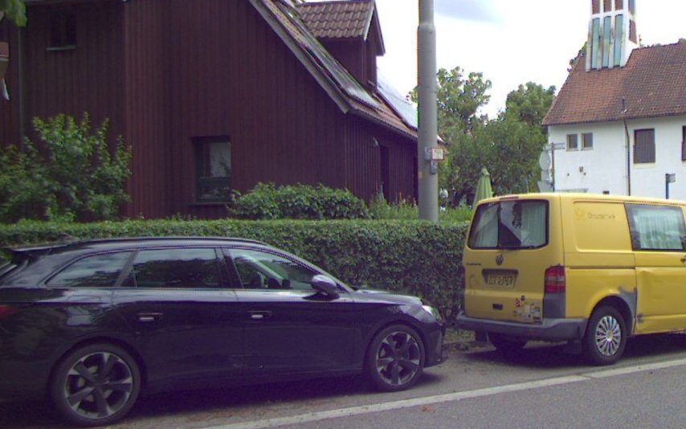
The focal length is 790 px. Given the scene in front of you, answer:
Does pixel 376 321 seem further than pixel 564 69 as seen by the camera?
No

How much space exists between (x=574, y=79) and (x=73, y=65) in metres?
46.7

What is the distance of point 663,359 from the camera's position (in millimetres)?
8637

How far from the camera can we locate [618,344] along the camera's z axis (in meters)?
9.96

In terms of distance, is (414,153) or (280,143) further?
(280,143)

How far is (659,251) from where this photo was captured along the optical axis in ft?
30.9

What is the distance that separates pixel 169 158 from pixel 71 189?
103 inches

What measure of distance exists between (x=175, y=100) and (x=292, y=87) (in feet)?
8.60

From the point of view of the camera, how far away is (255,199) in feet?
48.9

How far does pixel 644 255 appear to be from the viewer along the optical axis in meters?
9.26

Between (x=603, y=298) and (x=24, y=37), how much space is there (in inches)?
503

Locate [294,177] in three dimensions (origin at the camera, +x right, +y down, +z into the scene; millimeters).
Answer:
(-936, -727, 16294)

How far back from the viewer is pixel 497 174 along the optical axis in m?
20.4

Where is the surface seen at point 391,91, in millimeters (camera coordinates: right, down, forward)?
(1485, -3484, 23450)

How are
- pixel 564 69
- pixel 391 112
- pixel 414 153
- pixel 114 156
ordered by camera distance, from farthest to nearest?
1. pixel 564 69
2. pixel 391 112
3. pixel 114 156
4. pixel 414 153

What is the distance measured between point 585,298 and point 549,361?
31.5 inches

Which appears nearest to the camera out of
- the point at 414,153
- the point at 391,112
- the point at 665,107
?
the point at 414,153

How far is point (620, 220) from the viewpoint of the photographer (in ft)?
30.1

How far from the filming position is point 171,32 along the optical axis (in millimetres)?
17245

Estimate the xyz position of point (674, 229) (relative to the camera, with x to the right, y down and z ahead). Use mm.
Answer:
(4247, 177, 9687)

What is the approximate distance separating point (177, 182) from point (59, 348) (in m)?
11.0

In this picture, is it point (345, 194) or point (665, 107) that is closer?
point (345, 194)

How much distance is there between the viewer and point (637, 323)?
9.19 metres
